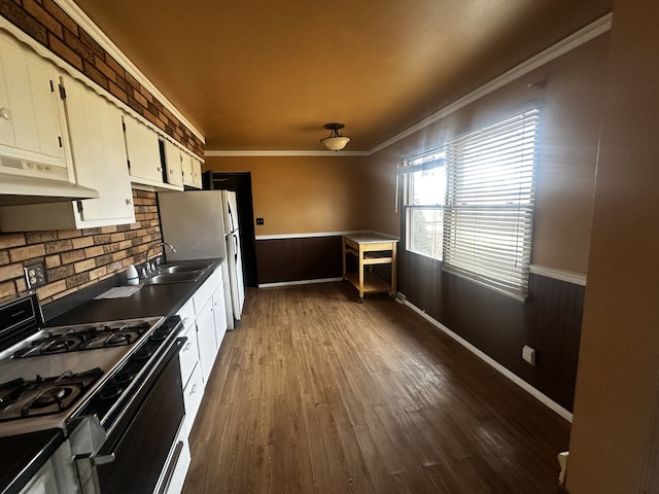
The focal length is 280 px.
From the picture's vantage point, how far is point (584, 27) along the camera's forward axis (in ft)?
5.07

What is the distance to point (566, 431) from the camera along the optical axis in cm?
168

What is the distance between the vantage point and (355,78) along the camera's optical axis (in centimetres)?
216

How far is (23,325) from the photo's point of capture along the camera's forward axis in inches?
47.7

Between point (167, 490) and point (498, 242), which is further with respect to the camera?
point (498, 242)

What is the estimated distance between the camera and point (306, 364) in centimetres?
252

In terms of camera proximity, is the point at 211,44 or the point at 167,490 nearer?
the point at 167,490

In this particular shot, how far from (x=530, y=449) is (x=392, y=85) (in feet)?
8.75

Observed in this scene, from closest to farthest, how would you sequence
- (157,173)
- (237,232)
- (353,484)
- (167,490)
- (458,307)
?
(167,490) < (353,484) < (157,173) < (458,307) < (237,232)

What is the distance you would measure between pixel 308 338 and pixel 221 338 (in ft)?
2.91

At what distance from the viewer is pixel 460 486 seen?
1.40 metres

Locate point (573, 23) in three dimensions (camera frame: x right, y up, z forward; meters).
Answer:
(1.32, 1.22, 1.52)

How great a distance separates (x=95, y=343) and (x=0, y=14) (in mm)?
1243

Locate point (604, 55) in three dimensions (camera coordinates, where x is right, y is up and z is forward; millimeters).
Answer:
(1478, 1030, 1496)

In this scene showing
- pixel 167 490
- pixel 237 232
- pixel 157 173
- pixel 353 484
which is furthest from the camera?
pixel 237 232

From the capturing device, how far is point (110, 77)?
175cm

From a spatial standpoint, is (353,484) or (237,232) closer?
(353,484)

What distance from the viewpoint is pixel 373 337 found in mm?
3014

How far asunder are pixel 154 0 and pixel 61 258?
1377mm

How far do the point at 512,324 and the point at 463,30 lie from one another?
6.64 feet

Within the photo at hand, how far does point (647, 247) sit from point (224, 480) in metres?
1.96

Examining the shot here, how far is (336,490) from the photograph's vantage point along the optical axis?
1403 millimetres

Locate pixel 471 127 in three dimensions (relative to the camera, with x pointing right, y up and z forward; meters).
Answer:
(1.27, 1.08, 2.50)
